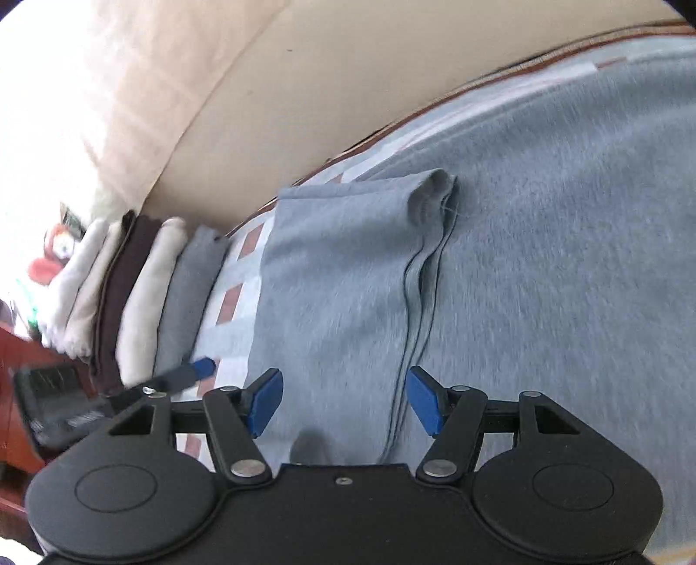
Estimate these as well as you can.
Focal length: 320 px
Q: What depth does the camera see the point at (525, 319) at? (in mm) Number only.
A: 157
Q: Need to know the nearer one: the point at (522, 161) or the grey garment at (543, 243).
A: grey garment at (543, 243)
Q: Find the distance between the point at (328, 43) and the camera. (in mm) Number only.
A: 300
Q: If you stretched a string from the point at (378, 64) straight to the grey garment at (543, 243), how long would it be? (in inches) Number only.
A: 11.9
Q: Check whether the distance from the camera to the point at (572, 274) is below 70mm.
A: No.
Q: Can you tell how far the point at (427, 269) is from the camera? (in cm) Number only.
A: 22.6
